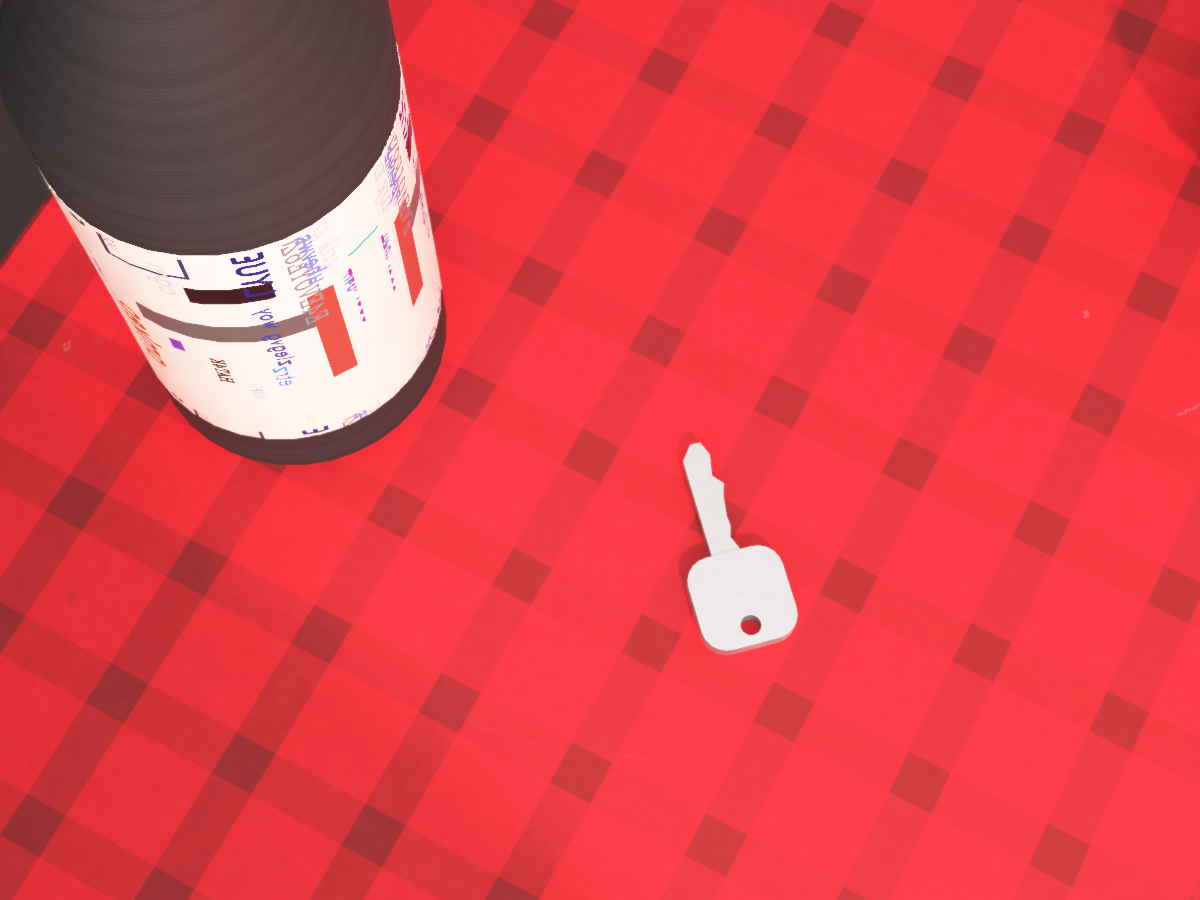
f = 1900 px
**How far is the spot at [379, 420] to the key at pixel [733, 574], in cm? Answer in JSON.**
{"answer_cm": 7.6}

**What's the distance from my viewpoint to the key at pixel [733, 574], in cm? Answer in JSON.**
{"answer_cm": 36.7}

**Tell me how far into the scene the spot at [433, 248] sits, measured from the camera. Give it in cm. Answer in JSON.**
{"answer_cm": 35.9}

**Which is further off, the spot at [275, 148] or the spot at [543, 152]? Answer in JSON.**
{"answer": "spot at [543, 152]"}

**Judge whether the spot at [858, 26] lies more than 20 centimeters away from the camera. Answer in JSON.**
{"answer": true}

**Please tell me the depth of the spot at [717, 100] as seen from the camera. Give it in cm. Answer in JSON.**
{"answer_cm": 40.8}

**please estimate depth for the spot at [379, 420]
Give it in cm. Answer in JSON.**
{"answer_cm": 37.2}

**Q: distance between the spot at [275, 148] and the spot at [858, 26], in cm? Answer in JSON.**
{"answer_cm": 18.1}

